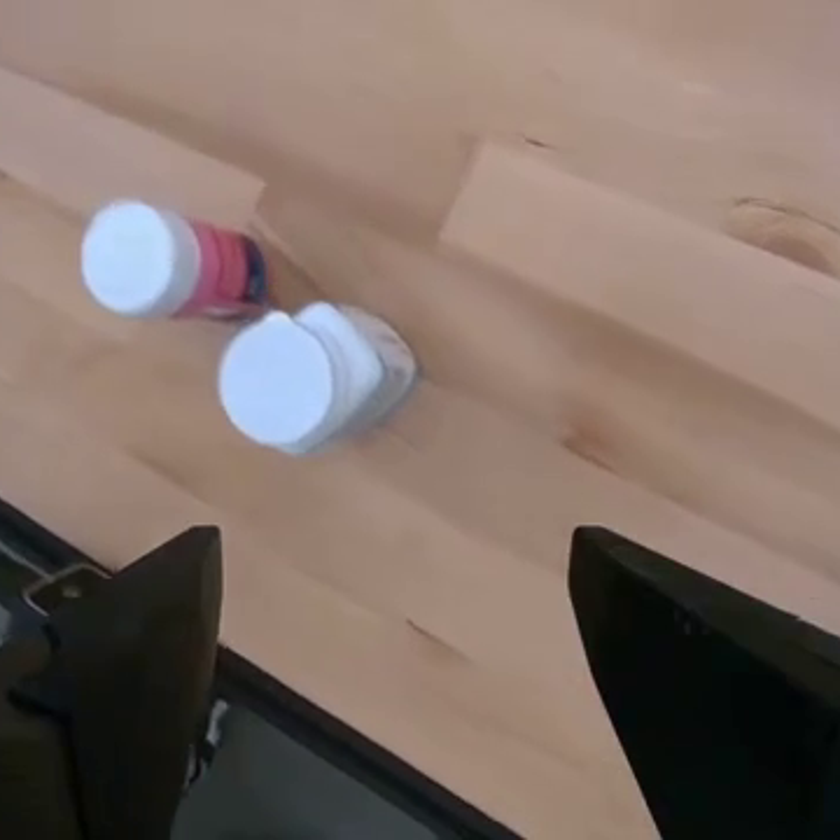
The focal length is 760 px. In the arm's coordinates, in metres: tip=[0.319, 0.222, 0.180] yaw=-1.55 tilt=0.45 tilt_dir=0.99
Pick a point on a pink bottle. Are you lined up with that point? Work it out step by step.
Pink bottle: at (176, 264)
Where the gripper would land: (553, 424)
Offset right in the picture ≈ -0.116 m
Offset up in the picture ≈ 0.056 m
Picture right, in the arm's axes = (cos(yaw), sin(yaw)) = (cos(-1.55), sin(-1.55)) = (0.021, -1.000)
Picture up, in the arm's axes = (-sin(yaw), cos(yaw)) = (1.000, 0.021)
Move = offset right · picture right + offset up · picture up = -0.116 · (0.021, -1.000) + 0.056 · (1.000, 0.021) = (0.054, 0.117) m
New position = tip + move = (0.319, 0.222) + (0.054, 0.117) = (0.373, 0.339) m
Length of the move = √(0.054² + 0.117²) = 0.129 m
Lined up (within 0.02 m)? 0.129 ≥ 0.02, so no
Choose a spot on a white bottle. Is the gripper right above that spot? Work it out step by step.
White bottle: at (302, 381)
Where the gripper would land: (553, 424)
Offset right in the picture ≈ -0.066 m
Offset up in the picture ≈ 0.018 m
Picture right, in the arm's axes = (cos(yaw), sin(yaw)) = (cos(-1.55), sin(-1.55)) = (0.021, -1.000)
Picture up, in the arm's axes = (-sin(yaw), cos(yaw)) = (1.000, 0.021)
Move = offset right · picture right + offset up · picture up = -0.066 · (0.021, -1.000) + 0.018 · (1.000, 0.021) = (0.017, 0.066) m
New position = tip + move = (0.319, 0.222) + (0.017, 0.066) = (0.336, 0.288) m
Length of the move = √(0.017² + 0.066²) = 0.068 m
Lined up (within 0.02 m)? 0.068 ≥ 0.02, so no
